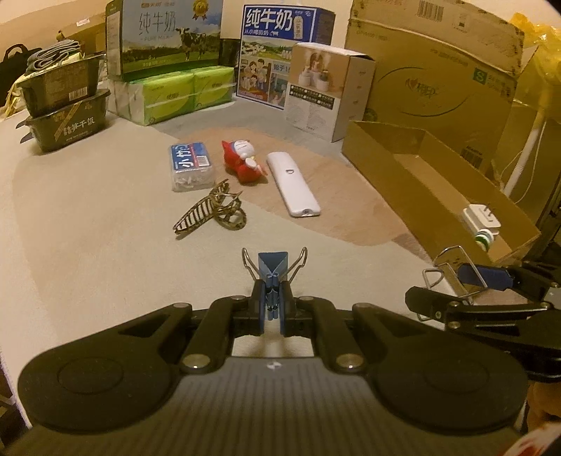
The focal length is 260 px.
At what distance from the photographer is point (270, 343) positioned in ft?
0.61

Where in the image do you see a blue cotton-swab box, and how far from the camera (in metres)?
(191,164), 0.311 metres

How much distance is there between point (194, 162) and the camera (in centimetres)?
31.4

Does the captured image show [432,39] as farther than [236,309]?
Yes

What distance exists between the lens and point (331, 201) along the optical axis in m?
0.34

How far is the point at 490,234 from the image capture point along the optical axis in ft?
0.92

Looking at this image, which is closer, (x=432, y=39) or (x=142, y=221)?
(x=142, y=221)

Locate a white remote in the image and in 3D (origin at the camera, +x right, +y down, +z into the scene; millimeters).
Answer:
(292, 185), at (25, -47, 334)

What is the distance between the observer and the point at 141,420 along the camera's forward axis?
1.42 inches

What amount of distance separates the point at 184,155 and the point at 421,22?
53.0 cm

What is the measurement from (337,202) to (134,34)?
0.51 metres

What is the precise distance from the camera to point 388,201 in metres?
0.35

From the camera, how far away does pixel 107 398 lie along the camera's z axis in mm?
39

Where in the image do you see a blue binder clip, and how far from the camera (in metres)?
[272,268], 0.151 metres

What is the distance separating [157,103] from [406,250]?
510 mm

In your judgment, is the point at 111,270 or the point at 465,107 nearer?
the point at 111,270

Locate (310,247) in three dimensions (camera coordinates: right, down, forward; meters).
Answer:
(0.038, 0.026, 0.270)

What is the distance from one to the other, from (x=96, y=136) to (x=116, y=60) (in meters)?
0.17

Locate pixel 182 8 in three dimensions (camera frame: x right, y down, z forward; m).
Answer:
(-0.202, -0.476, 0.412)

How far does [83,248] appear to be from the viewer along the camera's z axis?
0.23m
